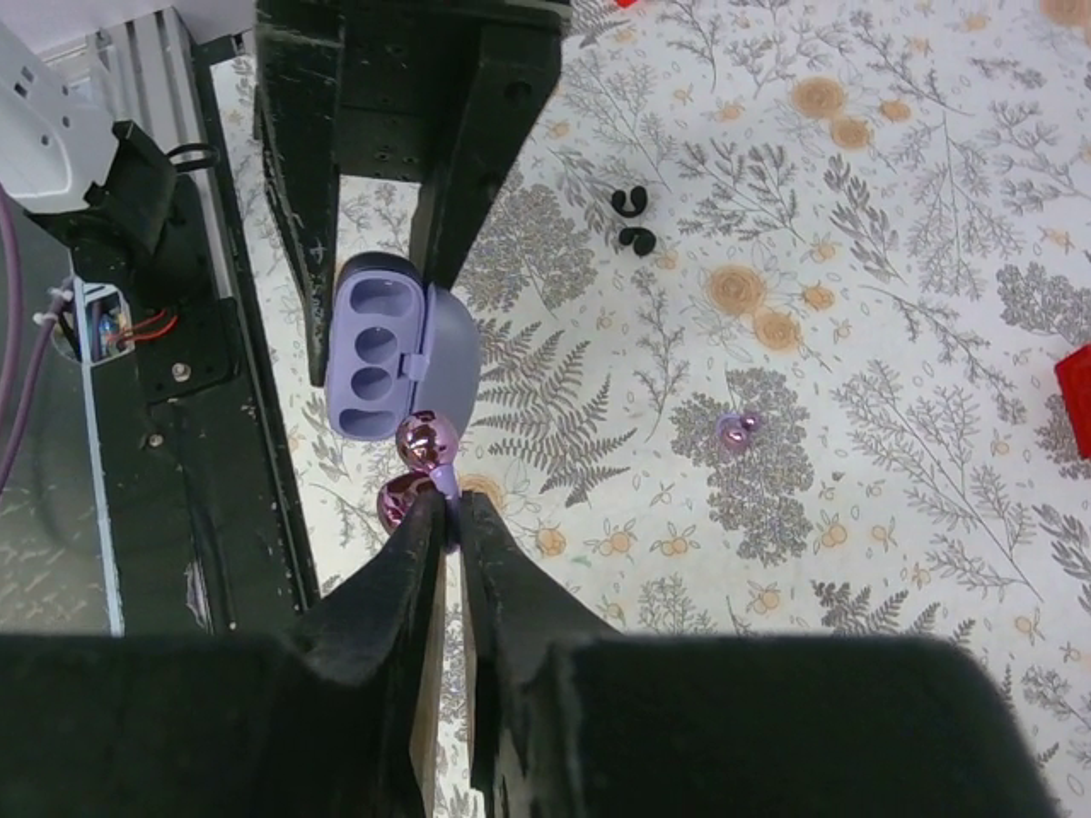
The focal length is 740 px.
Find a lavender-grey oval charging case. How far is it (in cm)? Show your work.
Pixel: (403, 324)
Opposite edges: (331, 345), (478, 345)
Size in pixels = 478 - 331 = 147 px
Physical size ~ 4.6 cm
Distance from the camera = focal length * physical size / size in pixels = 740 * 4.6 / 147 = 23.2 cm
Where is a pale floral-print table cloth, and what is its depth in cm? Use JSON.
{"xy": [899, 154], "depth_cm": 53.7}
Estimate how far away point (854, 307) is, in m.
0.502
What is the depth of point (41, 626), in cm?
50.3
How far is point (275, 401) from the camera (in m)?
0.554
